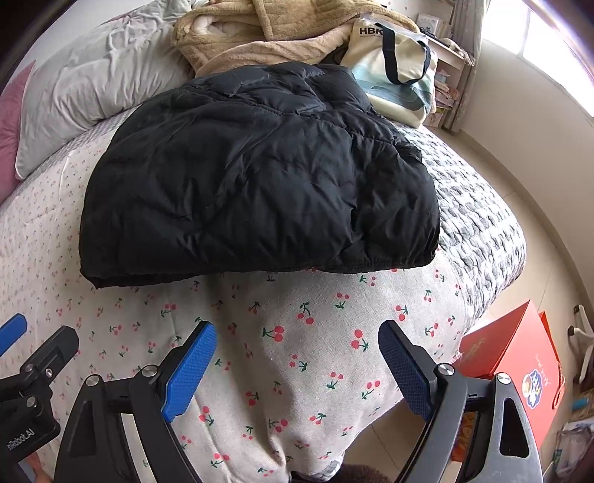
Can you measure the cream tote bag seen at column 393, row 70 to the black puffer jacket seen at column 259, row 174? 20.9 inches
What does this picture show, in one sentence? It shows robot grippers in front of a bed with a dark padded bundle on it in a bright bedroom.
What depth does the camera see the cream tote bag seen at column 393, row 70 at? 14.6 inches
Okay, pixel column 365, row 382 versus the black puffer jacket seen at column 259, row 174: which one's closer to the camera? The black puffer jacket seen at column 259, row 174
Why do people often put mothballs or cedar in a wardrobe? They help keep moths from damaging the clothes.
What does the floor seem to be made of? Beige tiles, probably ceramic
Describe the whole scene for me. A folded black quilted item lies on a bed with a pale, cherry-patterned cover, with pillows, a tan blanket and a tote bag behind it. Black gripper parts with blue pads reach in from the bottom and left edges. A red box stands on the tiled floor to the right, near a curtain and a bright window.
